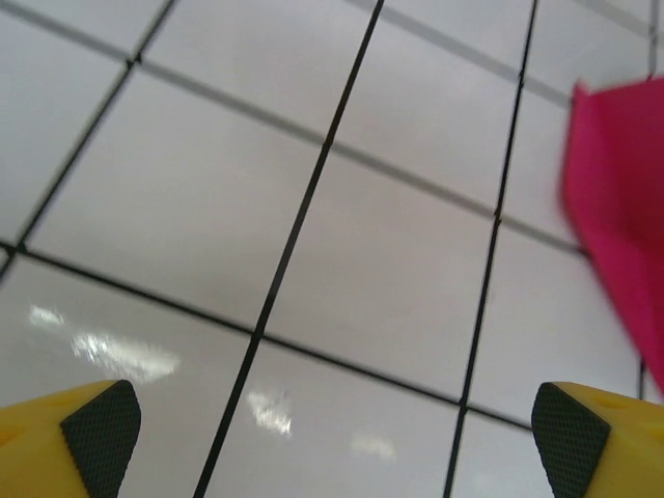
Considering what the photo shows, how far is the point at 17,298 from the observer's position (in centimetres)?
15.4

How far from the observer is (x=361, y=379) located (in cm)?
17.9

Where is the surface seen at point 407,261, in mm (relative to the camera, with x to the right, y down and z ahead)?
(38, 5, 200)

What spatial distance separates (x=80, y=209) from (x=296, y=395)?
118 millimetres

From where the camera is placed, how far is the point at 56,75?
0.182m

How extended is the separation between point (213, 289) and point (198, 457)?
0.212 ft

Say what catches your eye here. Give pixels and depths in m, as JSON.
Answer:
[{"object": "paper plane", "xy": [624, 208], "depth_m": 0.246}]

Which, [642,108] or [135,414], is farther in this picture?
[642,108]

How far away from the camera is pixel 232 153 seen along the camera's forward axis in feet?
0.632

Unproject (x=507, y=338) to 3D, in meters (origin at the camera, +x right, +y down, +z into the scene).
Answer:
(0.088, 0.043, 0.203)

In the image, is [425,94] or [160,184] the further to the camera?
[425,94]

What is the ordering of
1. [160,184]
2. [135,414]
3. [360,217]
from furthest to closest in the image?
[360,217] > [160,184] > [135,414]

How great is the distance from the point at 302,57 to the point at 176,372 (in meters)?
0.168

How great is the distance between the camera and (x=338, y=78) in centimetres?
22.0

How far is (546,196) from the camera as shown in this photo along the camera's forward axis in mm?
234

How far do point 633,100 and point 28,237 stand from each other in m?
0.328

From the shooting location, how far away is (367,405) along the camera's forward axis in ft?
0.579

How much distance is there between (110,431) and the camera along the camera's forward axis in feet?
0.277
